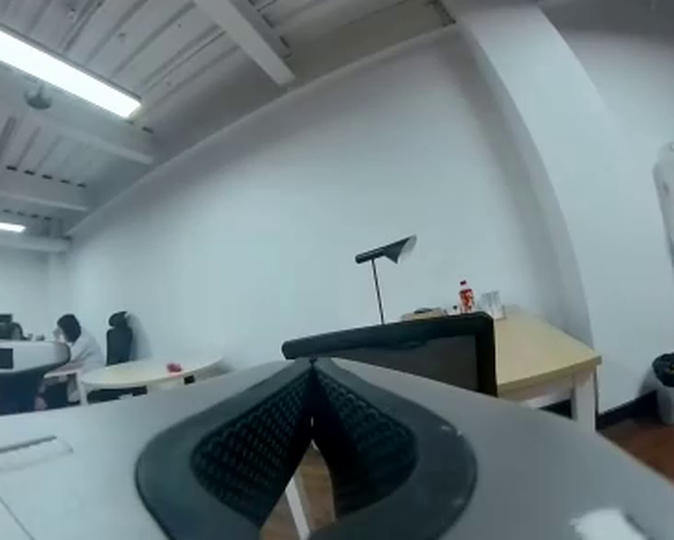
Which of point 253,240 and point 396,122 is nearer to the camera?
point 396,122

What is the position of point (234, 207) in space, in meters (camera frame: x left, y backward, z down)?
(0.858, -2.187, -0.513)

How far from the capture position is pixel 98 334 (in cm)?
307.4

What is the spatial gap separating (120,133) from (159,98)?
0.569 metres

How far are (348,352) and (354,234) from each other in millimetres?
1311

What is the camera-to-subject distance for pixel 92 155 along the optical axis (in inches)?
95.99

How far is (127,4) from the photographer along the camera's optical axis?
3.314 ft

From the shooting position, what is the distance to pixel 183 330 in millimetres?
2438

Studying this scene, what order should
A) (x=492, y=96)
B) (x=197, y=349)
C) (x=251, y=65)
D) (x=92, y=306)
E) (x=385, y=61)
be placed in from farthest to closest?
(x=92, y=306), (x=197, y=349), (x=251, y=65), (x=385, y=61), (x=492, y=96)

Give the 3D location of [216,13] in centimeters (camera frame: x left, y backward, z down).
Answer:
(69.8, -111.8, -148.3)

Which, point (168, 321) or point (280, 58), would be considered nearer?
point (280, 58)

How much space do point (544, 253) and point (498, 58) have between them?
1195 mm

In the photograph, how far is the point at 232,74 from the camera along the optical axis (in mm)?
1965

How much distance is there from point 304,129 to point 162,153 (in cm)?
166.8

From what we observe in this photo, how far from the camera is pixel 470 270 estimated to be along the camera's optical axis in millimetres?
1615

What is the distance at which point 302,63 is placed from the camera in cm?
183.9

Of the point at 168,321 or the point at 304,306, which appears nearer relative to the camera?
the point at 304,306

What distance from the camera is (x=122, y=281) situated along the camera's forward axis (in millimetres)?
2810

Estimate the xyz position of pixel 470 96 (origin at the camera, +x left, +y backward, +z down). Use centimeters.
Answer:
(-91.3, -153.4, -111.1)

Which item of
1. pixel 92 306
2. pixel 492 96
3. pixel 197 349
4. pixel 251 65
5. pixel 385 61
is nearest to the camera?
pixel 492 96

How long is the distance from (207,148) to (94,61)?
4.103 ft

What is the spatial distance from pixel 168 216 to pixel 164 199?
0.674ft

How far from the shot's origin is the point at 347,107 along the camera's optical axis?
5.982 feet
